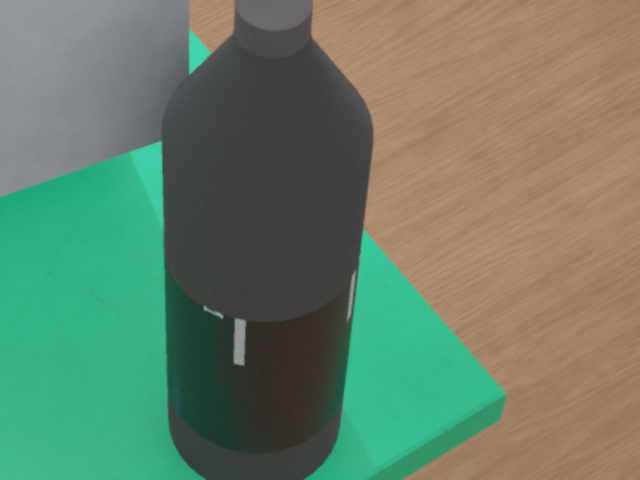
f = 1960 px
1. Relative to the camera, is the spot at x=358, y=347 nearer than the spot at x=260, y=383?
No
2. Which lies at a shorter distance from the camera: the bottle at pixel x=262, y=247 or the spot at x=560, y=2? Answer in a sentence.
The bottle at pixel x=262, y=247 is in front.
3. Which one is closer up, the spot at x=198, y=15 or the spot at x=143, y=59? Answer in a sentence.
The spot at x=143, y=59 is closer to the camera.
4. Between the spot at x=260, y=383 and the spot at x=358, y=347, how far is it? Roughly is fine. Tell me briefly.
Around 0.15 m, point to point.
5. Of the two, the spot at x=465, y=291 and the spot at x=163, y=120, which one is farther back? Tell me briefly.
The spot at x=465, y=291, by depth.
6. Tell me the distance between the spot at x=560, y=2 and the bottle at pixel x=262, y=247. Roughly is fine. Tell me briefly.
Best guess: 1.51 m.
